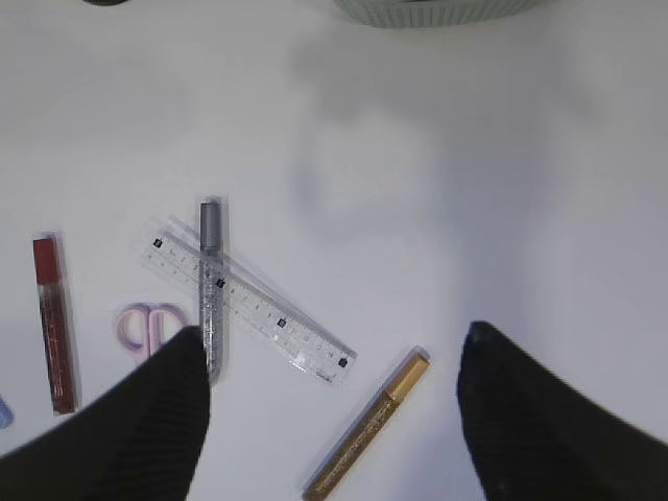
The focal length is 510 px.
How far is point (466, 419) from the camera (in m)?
0.115
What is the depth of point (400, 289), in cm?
34.4
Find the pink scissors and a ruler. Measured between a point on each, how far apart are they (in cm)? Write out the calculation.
Pink scissors: pixel (151, 315), depth: about 36.9 cm
Ruler: pixel (254, 308), depth: about 35.2 cm
Difference in the image plane: about 7.6 cm
Depth difference = 36.9 - 35.2 = 1.7 cm
Distance = sqrt(difference in the image plane^2 + depth difference^2) = sqrt(7.6^2 + 1.7^2) = 7.8 cm
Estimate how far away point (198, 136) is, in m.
0.359
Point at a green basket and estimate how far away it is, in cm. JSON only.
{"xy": [383, 18], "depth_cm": 29.8}
